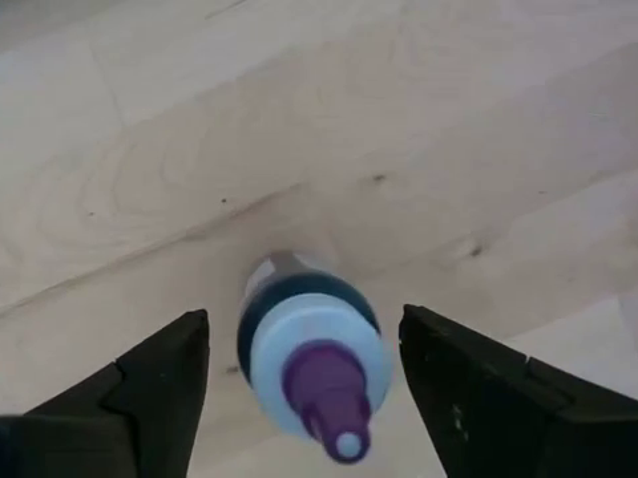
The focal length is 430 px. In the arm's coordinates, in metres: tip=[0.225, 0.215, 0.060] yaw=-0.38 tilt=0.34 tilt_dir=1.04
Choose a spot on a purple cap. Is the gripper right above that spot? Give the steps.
Purple cap: at (324, 372)
Where the gripper would land: (301, 318)
Offset right in the image ≈ -0.001 m
Offset up in the image ≈ -0.004 m
Image right, in the arm's axes = (cos(yaw), sin(yaw)) = (cos(-0.38), sin(-0.38)) = (0.929, -0.371)
Image up, in the arm's axes = (-sin(yaw), cos(yaw)) = (0.371, 0.929)
Move = offset right · image right + offset up · image up = -0.001 · (0.929, -0.371) + (-0.004) · (0.371, 0.929) = (-0.002, -0.003) m
Target = tip + move = (0.225, 0.215) + (-0.002, -0.003) = (0.223, 0.212) m
Distance to move = √((-0.002)² + (-0.003)²) = 0.004 m
Lined up (within 0.02 m)? 0.004 < 0.02, so yes
